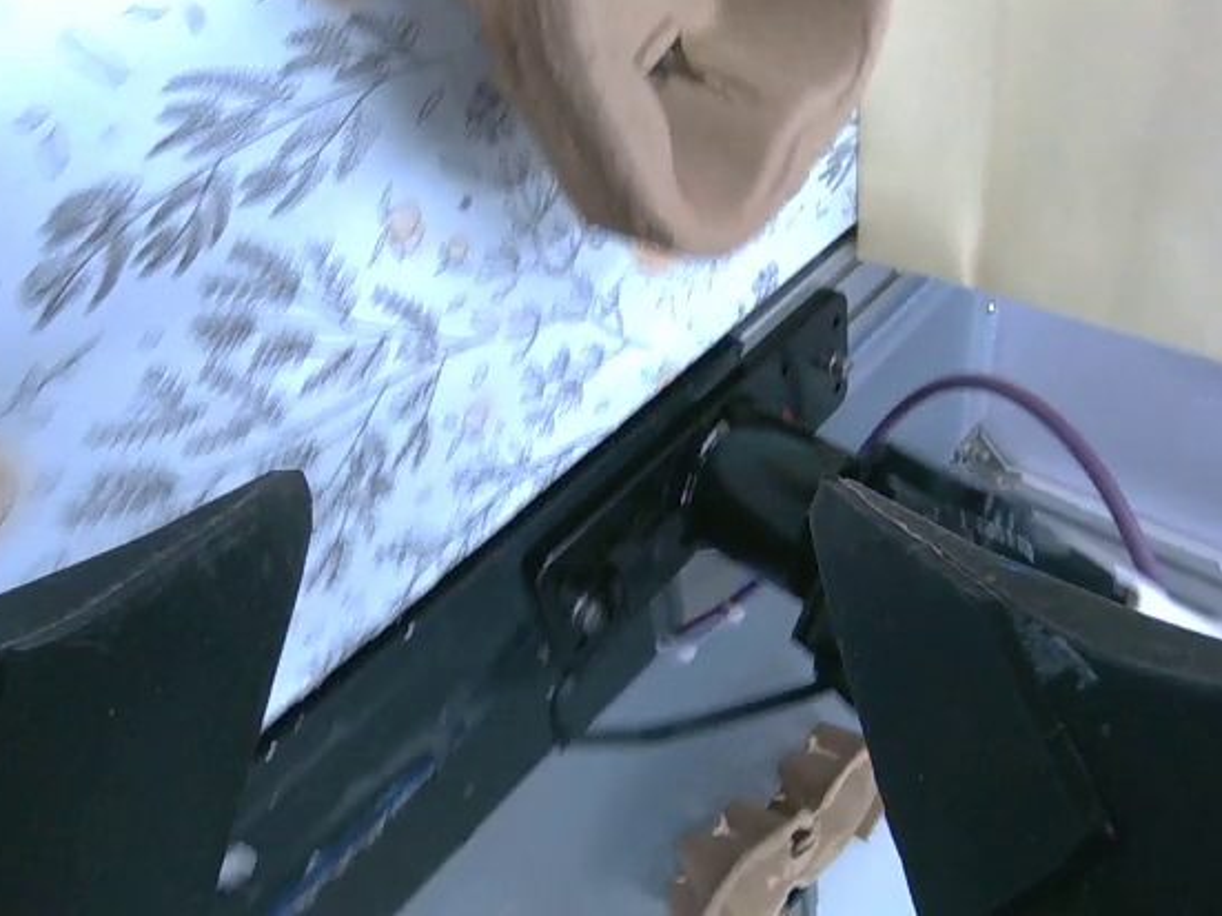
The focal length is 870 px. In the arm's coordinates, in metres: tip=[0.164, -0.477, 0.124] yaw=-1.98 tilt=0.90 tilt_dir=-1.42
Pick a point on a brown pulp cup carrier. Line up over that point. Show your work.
Brown pulp cup carrier: pixel (684, 7)
Going straight down, the gripper lands at: (268, 345)
Gap right in the image ≈ 0.111 m
Gap up in the image ≈ 0.073 m
Image right, in the arm's axes = (cos(yaw), sin(yaw)) = (cos(-1.98), sin(-1.98)) = (-0.398, -0.917)
Image up, in the arm's axes = (-sin(yaw), cos(yaw)) = (0.917, -0.398)
Move = gap right × image right + gap up × image up = 0.111 × (-0.398, -0.917) + 0.073 × (0.917, -0.398) = (0.023, -0.131) m
Goal = tip + move = (0.164, -0.477) + (0.023, -0.131) = (0.187, -0.608) m
Length of the move = √(0.023² + (-0.131)²) = 0.133 m
Lined up before moving (within 0.02 m)? 0.133 ≥ 0.02, so no
